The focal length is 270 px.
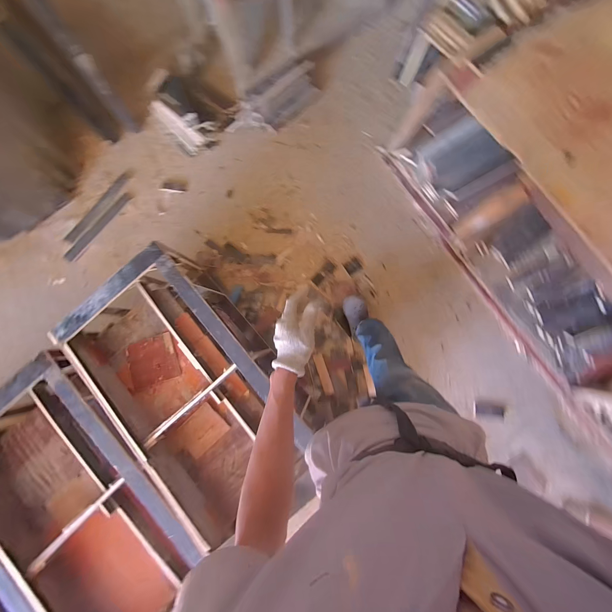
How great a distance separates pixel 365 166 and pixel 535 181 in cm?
90.7

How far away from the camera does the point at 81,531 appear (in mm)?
1102

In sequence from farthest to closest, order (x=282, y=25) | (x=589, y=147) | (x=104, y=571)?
(x=282, y=25), (x=104, y=571), (x=589, y=147)

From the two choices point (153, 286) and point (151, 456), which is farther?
point (153, 286)

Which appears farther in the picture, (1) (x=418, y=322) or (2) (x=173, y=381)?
(1) (x=418, y=322)

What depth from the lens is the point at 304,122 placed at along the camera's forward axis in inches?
64.69

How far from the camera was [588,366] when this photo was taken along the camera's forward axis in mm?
1416

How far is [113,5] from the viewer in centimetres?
133.8

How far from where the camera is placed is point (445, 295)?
155.8cm

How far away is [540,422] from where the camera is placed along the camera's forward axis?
149.2cm

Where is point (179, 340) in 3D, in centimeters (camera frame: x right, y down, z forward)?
(-56.4, 15.5, 121.7)

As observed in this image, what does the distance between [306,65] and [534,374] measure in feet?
7.205

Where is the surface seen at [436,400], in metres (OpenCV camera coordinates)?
(0.313, 0.226, 0.651)

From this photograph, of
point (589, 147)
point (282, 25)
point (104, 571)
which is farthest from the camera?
point (282, 25)

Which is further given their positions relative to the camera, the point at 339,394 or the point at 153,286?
the point at 339,394

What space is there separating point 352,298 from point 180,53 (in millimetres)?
1796

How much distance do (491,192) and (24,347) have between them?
278.3 cm

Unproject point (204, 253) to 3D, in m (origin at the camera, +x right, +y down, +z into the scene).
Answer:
(-0.599, -0.312, 1.609)

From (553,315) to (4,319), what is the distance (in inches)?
123.98

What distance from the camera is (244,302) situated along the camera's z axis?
1591 mm

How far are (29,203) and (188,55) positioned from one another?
128.1cm

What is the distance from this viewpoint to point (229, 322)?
4.899ft

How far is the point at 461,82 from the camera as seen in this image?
3.303 feet
